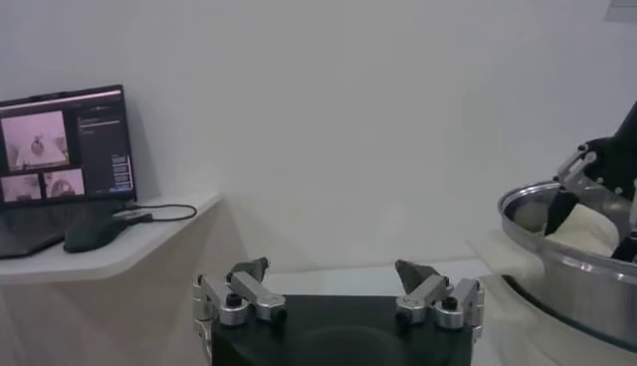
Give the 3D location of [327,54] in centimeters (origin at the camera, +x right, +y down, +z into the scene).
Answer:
(1.6, -26.2, 65.8)

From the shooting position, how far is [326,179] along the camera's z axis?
2.327ft

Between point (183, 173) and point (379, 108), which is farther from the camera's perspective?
point (183, 173)

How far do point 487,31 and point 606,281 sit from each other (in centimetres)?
53.2

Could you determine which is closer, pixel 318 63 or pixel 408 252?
pixel 318 63

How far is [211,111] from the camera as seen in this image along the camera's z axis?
2.306 feet

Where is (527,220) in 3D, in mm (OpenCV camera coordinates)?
(285, 49, 447)

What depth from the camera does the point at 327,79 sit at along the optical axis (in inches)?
26.29

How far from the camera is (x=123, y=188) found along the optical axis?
0.699 m

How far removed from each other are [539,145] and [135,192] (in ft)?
2.795

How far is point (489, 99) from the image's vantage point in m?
0.650

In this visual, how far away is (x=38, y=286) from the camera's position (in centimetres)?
85.2

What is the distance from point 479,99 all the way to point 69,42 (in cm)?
87.4

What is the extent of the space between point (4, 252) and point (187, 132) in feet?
1.196

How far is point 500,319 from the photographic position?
13.29 inches

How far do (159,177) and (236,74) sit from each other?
0.966ft

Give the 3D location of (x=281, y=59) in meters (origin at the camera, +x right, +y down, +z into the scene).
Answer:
(-0.080, -0.256, 0.668)

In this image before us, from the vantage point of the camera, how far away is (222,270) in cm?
78.0

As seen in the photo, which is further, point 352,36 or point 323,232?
point 323,232

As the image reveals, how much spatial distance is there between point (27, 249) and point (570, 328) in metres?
0.674

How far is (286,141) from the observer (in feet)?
2.300
